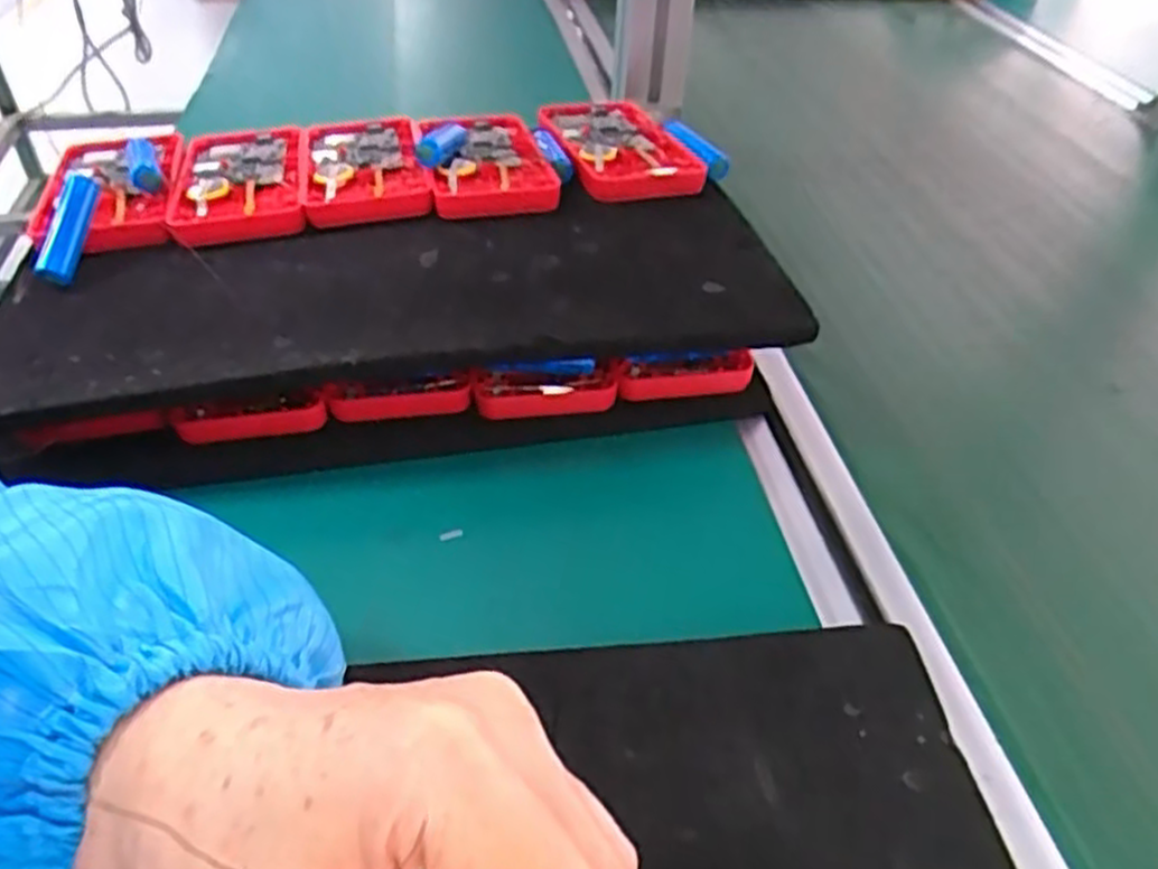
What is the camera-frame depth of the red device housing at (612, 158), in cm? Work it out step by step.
Edges: (539, 109), (706, 181)
True span parallel to the image plane ≈ 10.0 cm
Span in the image = √((706 - 539)² + (181 - 109)²) = 182 px
Focal length ≈ 870 px
Depth = focal length · true span / span in the image = 870 · 10.0 / 182 = 47.8 cm
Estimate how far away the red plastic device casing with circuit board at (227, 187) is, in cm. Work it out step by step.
Edges: (165, 220), (306, 220)
True span parallel to the image plane ≈ 7.1 cm
Span in the image = 306 - 165 = 141 px
Depth = focal length · true span / span in the image = 870 · 7.1 / 141 = 43.8 cm
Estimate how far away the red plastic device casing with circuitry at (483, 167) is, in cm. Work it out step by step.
Edges: (429, 174), (558, 175)
True span parallel to the image plane ≈ 6.6 cm
Span in the image = √((558 - 429)² + (175 - 174)²) = 129 px
Depth = focal length · true span / span in the image = 870 · 6.6 / 129 = 44.5 cm
